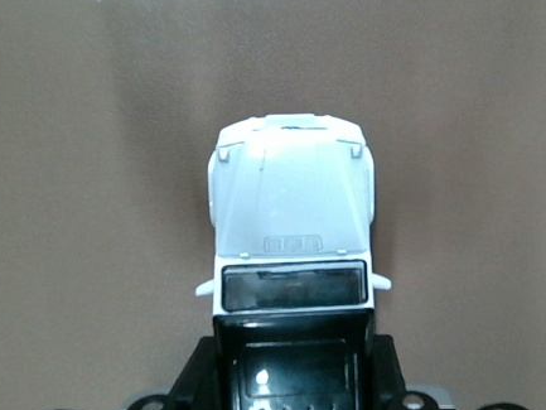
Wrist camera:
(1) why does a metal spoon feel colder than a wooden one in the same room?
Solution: metal conducts heat away from your hand faster than wood does.
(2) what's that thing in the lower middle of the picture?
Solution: it's a toy car that looks like a jeep.
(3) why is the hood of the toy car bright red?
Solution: the hood isn't red, it's white.
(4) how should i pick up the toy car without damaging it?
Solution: grip it gently by the sides of its body and avoid pressing on the little side mirrors.
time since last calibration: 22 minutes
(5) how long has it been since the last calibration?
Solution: 22 minutes
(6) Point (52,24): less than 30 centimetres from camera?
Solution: Yes.
